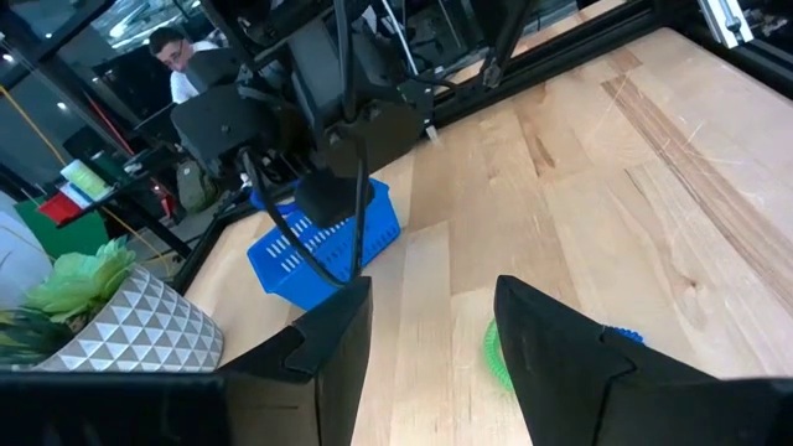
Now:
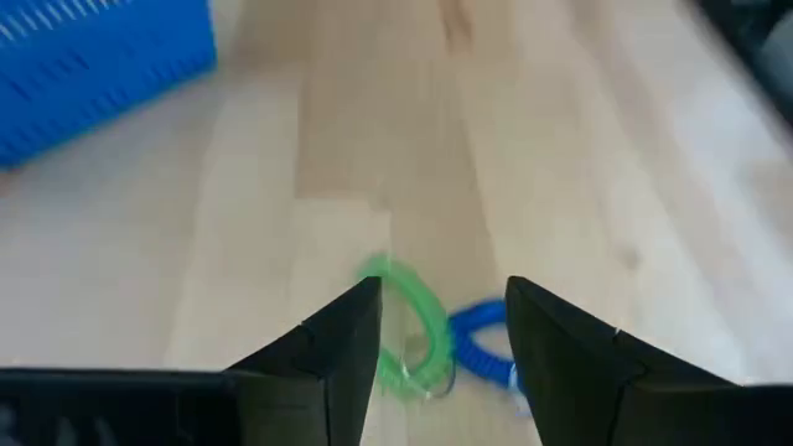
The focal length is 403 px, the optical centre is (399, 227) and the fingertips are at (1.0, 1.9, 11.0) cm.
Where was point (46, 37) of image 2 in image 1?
[322, 246]
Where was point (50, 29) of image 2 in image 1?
[324, 240]
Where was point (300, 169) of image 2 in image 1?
[451, 278]
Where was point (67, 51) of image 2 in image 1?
[330, 251]
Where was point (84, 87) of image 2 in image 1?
[339, 265]
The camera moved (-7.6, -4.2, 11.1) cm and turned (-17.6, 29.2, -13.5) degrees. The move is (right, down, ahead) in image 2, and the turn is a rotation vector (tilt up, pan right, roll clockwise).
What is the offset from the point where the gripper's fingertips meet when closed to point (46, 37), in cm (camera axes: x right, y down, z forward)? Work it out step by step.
Match in image 1: (322, 246)
Lens distortion: small, but there's too little parallax to triangulate reliably
Depth by eye ~ 18.4 cm
Right of the camera ~ -16.3 cm
Down from the camera ~ -8.8 cm
Offset = (right, down, depth) - fingertips = (-16.3, -8.8, 18.4) - (1.0, 1.9, 11.0) = (-17.3, -10.7, 7.4) cm
Is that point where the fingertips would close? no
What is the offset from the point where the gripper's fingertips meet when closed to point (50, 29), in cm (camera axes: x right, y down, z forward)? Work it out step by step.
Match in image 1: (324, 240)
Lens distortion: small, but there's too little parallax to triangulate reliably
Depth by eye ~ 18.3 cm
Right of the camera ~ -16.1 cm
Down from the camera ~ -9.1 cm
Offset = (right, down, depth) - fingertips = (-16.1, -9.1, 18.3) - (1.0, 1.9, 11.0) = (-17.1, -11.0, 7.3) cm
Is that point where the fingertips would close? no
